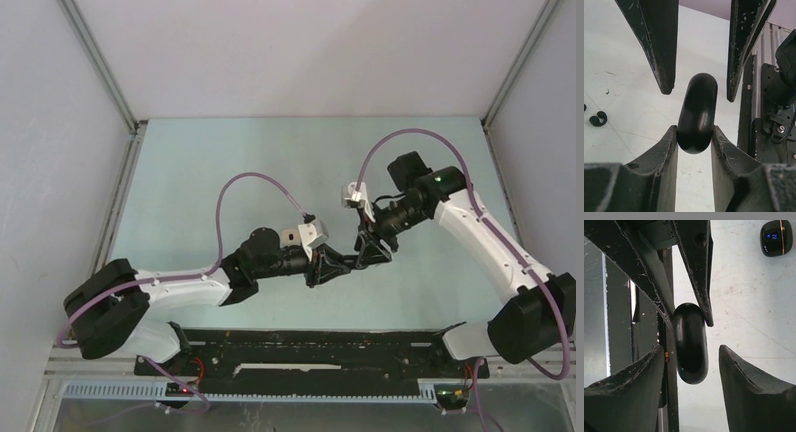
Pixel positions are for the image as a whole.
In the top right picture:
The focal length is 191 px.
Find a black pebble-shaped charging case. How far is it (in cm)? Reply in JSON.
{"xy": [697, 113], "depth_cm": 12.5}
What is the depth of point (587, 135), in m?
0.294
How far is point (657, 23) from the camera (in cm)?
10.9
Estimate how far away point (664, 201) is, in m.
0.078
